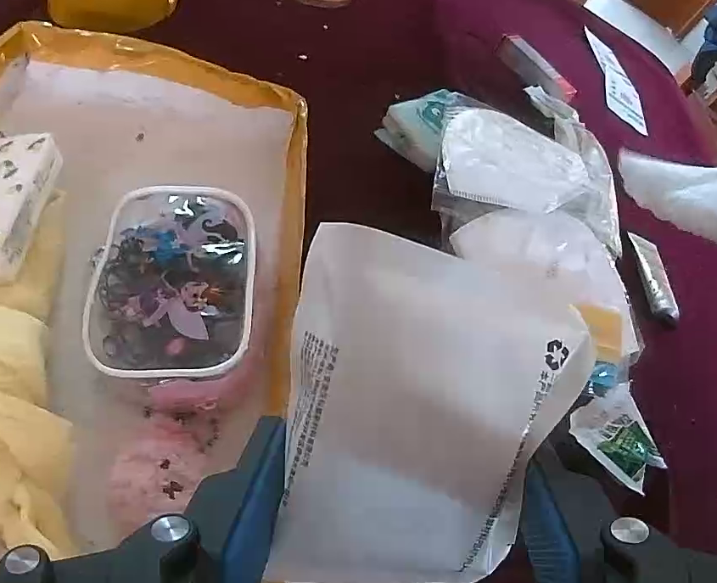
Question: Estimate the distance between the camera and the flat white packet at (422, 420). In cm, please. Format: JSON
Answer: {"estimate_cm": 9.8}

Question: Find the maroon table and give the pixel. Format: JSON
Answer: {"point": [406, 47]}

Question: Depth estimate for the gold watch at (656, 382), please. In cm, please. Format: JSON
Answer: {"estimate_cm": null}

Question: Tell me the distance from the viewpoint to pixel (343, 38). In cm, please. Format: JSON
Answer: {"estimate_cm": 39.8}

